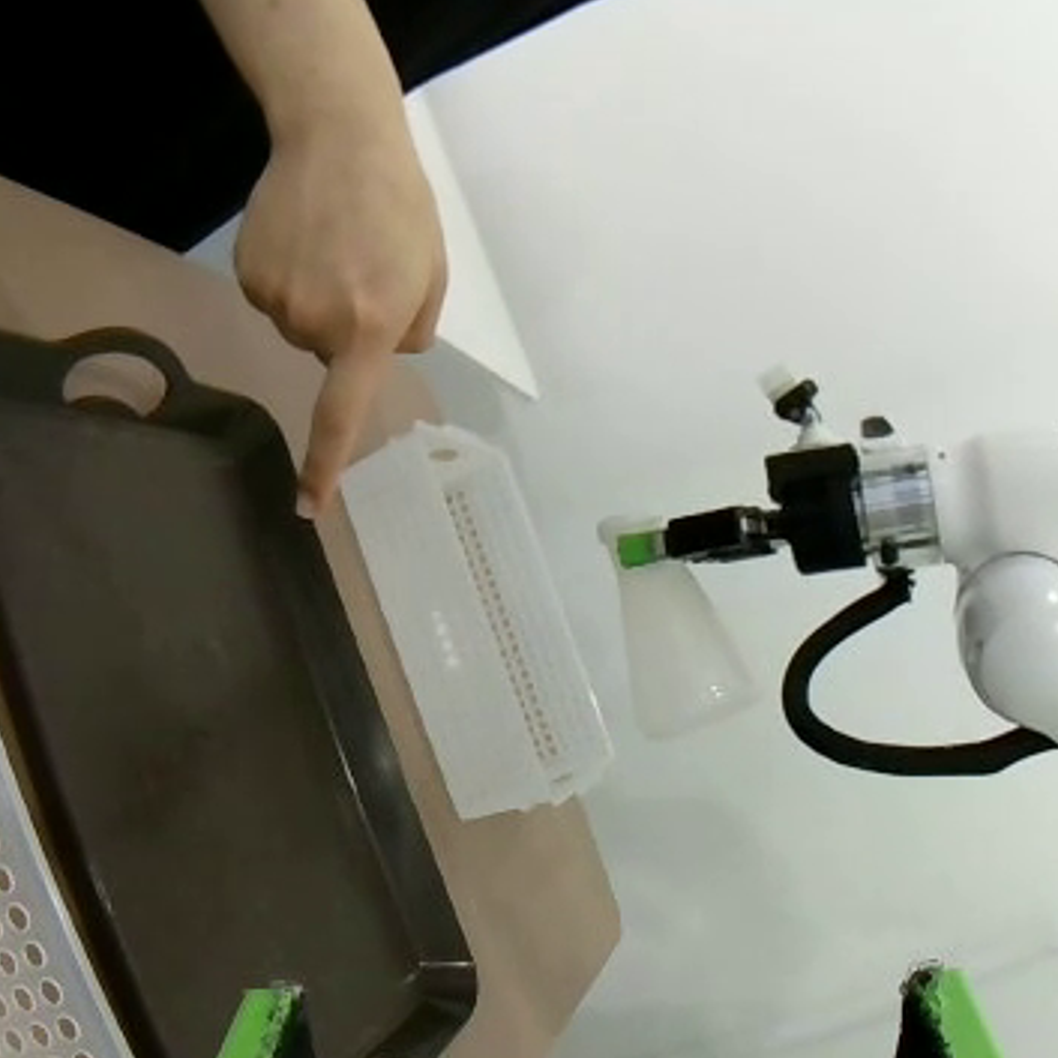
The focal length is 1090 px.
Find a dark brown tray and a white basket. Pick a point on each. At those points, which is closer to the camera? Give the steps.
Dark brown tray: at (229, 816), depth ≈ 49.9 cm
White basket: at (484, 636), depth ≈ 73.3 cm
Depths: 49.9 < 73.3
Closer: dark brown tray
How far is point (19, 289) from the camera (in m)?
0.47
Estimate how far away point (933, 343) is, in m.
1.48
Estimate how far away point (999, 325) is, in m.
1.46
